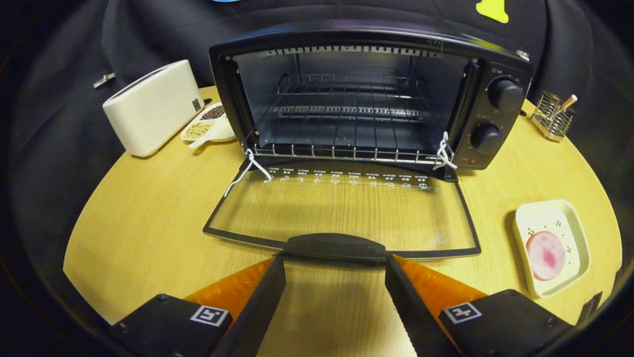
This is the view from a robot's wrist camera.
The white toaster seen at [153, 107] and the spot at [426, 305] are 49.0 cm apart.
Weighing the white toaster seen at [153, 107] against the door handle seen at [335, 246] for camera distance, the nearer is the door handle.
Looking at the wooden table seen at [149, 224] and the black toaster oven seen at [504, 122], the camera sits closer to the black toaster oven.
